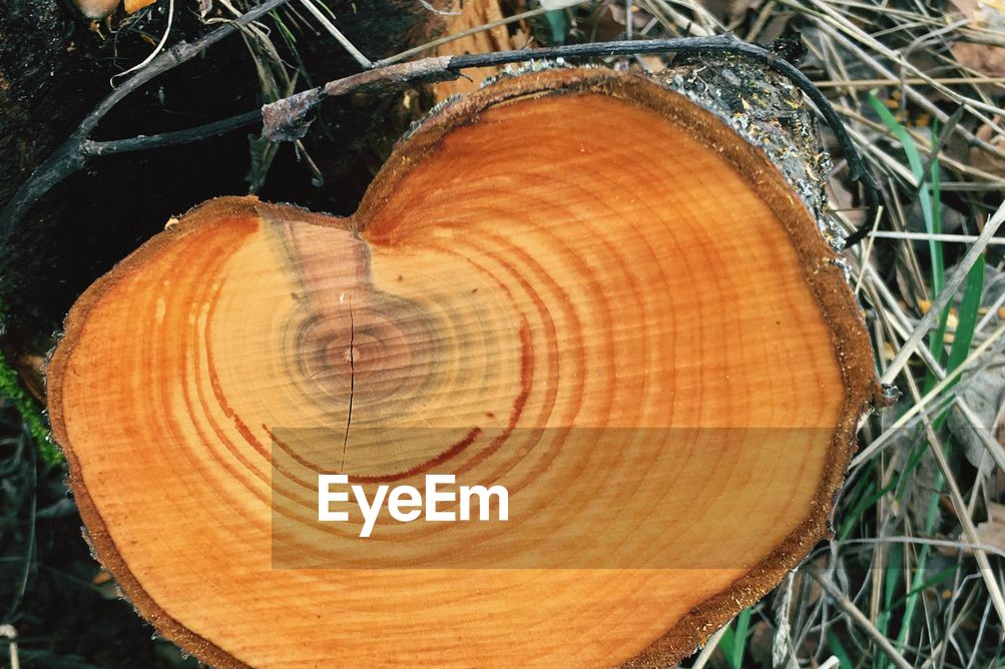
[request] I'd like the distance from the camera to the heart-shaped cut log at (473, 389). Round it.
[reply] around 35 cm
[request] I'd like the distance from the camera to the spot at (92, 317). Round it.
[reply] around 35 cm
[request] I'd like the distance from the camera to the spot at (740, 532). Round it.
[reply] around 35 cm
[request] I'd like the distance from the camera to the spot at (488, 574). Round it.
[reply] around 36 cm
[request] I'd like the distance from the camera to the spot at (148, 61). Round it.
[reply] around 38 cm
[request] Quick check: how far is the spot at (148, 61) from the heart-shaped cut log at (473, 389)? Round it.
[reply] around 11 cm
